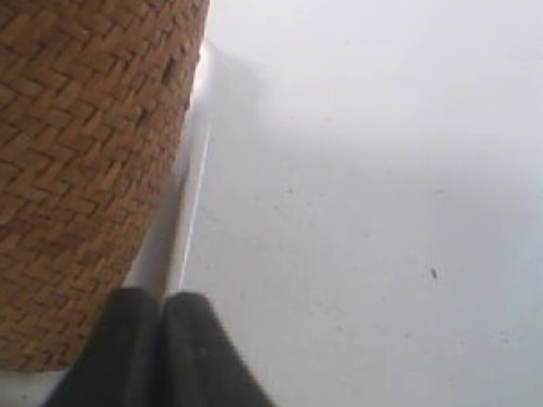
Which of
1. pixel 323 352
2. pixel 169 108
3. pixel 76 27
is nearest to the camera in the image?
pixel 76 27

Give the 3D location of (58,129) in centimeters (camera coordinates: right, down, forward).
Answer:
(-5.6, -1.9, 22.8)

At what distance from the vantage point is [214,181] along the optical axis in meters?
0.402

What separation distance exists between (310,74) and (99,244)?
23.8 centimetres

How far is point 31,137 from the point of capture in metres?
0.226

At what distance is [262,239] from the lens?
379 mm

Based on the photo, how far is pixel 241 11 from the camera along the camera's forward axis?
524 millimetres

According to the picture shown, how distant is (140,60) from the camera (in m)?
0.232

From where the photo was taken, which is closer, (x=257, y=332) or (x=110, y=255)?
(x=110, y=255)

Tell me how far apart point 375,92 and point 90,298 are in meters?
0.239

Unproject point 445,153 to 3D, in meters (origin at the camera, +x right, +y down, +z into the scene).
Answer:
(0.085, -0.025, 0.450)

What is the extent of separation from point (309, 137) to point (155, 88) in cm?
19.8

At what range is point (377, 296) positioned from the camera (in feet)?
1.202

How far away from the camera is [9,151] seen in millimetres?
226

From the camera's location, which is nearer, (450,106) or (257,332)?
(257,332)

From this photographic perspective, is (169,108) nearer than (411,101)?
Yes

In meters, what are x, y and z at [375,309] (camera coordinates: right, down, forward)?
(0.040, 0.041, 0.361)

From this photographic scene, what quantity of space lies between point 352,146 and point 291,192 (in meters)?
0.052

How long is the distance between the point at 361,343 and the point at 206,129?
5.37 inches

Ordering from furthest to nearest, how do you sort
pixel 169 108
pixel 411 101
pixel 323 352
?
pixel 411 101 → pixel 323 352 → pixel 169 108

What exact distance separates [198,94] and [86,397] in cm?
37.2

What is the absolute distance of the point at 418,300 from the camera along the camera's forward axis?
1.213 feet

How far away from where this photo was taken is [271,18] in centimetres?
52.5
